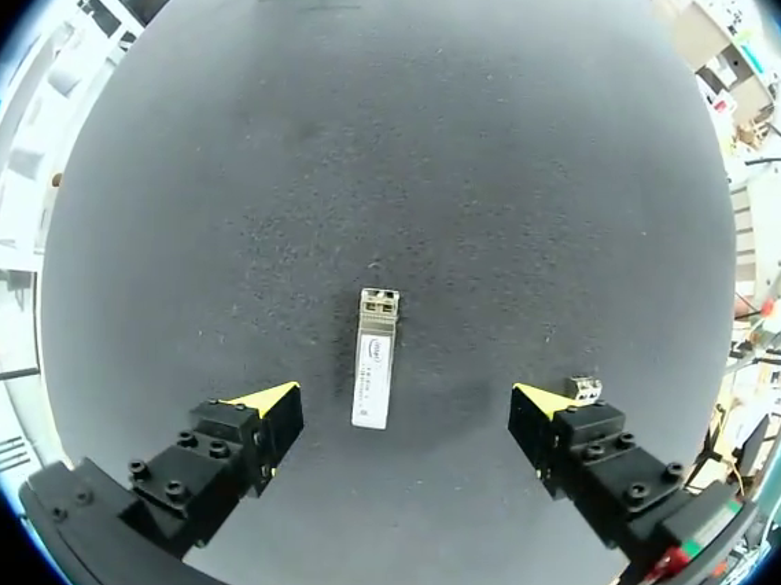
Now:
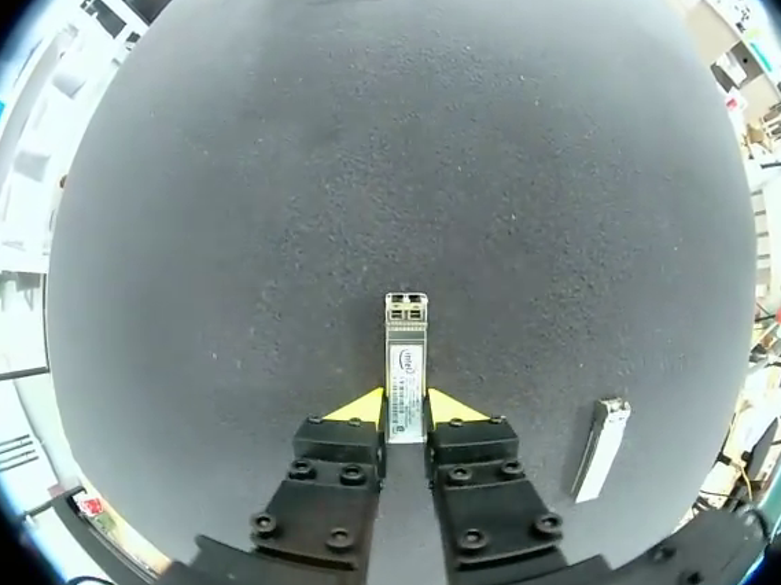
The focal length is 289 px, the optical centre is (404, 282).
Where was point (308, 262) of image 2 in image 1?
[286, 246]
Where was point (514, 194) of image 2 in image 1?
[477, 183]
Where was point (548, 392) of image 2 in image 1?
[514, 370]
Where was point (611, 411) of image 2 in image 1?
[582, 388]
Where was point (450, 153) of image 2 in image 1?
[419, 146]
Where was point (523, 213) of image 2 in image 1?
[486, 200]
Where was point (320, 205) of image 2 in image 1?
[299, 194]
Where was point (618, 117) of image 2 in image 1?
[586, 113]
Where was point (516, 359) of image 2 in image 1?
[481, 337]
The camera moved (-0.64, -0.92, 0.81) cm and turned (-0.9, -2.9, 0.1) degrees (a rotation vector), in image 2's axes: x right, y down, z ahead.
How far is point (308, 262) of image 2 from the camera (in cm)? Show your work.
Same point in image 1: (286, 246)
Lens distortion: too large to triangulate
Estimated depth ≈ 10.5 cm
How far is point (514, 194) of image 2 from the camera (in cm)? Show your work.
Same point in image 1: (477, 183)
Lens distortion: too large to triangulate
Estimated depth ≈ 10.4 cm
